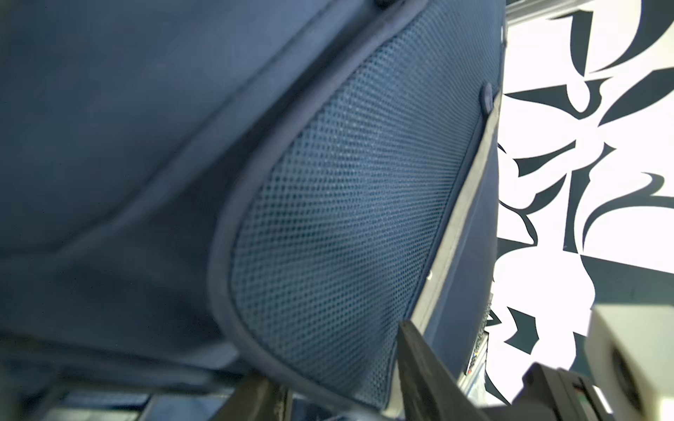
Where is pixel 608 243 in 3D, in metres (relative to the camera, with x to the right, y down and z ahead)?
(0.532, 0.075, 0.467)

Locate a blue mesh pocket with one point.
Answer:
[346,219]

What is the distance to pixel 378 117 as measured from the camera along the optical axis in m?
0.073

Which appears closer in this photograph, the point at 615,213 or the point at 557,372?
the point at 557,372

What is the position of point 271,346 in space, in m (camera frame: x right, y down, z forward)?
(-0.020, 0.039, 0.068)

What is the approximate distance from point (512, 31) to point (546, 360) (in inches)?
28.69

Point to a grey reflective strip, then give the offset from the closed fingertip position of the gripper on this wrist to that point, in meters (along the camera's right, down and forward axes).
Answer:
(463, 204), offset (0.072, -0.050, 0.043)

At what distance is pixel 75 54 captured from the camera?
0.044m

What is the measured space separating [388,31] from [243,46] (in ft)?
0.130

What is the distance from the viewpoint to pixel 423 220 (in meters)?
0.113

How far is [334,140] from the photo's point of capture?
2.47 inches

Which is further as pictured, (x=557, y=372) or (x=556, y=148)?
(x=556, y=148)

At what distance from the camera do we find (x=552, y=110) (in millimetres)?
506

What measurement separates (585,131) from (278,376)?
677 millimetres

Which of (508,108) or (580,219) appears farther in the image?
(508,108)

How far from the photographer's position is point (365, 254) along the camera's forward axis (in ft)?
0.291

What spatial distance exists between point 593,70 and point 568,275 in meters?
0.396

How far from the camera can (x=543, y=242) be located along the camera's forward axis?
54.2cm

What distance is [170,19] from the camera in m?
0.049
